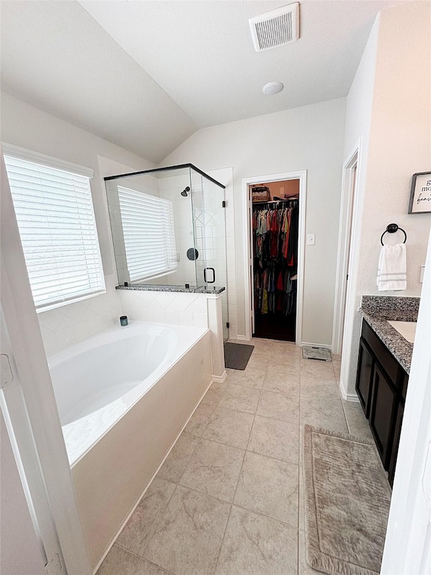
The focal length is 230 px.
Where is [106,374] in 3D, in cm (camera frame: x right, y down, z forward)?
(-98, 78, 206)

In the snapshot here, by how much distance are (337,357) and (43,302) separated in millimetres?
2967

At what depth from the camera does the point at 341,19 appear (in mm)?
1428

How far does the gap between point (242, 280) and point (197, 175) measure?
1357mm

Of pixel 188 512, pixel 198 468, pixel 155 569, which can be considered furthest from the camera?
pixel 198 468

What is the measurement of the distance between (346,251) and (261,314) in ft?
6.29

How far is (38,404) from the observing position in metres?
0.69

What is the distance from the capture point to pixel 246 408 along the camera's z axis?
1.93 m

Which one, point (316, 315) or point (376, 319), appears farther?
point (316, 315)

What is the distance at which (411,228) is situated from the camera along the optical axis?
1559 millimetres

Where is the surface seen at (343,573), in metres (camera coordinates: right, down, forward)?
(0.54, 1.22, 0.98)

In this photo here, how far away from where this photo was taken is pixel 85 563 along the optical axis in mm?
894

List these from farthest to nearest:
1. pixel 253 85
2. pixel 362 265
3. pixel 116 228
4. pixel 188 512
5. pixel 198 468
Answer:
pixel 116 228 → pixel 253 85 → pixel 362 265 → pixel 198 468 → pixel 188 512

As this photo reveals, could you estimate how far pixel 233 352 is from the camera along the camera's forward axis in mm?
2863

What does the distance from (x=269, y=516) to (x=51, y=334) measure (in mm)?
1928

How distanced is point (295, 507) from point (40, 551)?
1.14 metres

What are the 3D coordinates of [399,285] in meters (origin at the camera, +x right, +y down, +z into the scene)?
(1.28, -0.01, 1.59)

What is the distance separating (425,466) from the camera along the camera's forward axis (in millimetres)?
439

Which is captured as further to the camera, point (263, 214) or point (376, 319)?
point (263, 214)

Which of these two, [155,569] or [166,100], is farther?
[166,100]

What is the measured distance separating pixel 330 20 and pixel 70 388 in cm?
312

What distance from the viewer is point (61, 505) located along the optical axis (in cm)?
78

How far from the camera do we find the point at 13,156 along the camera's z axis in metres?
1.56
